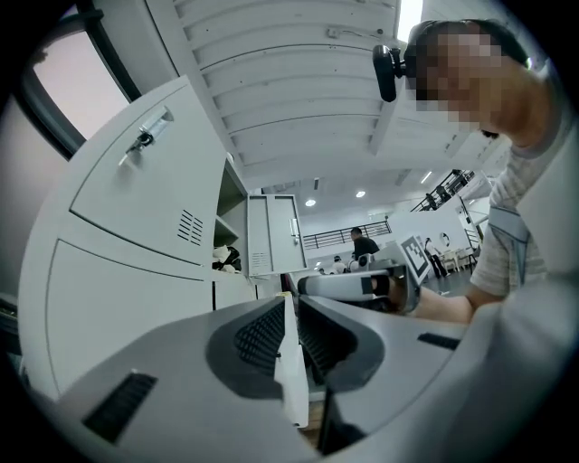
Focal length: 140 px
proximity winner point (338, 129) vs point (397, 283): Point (397, 283)
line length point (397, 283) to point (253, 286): 50 cm
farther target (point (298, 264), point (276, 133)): Point (276, 133)
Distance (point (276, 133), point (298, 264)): 150 cm
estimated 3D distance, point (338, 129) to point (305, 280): 186 cm
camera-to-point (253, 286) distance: 53 cm
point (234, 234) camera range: 59 cm
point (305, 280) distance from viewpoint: 15 cm
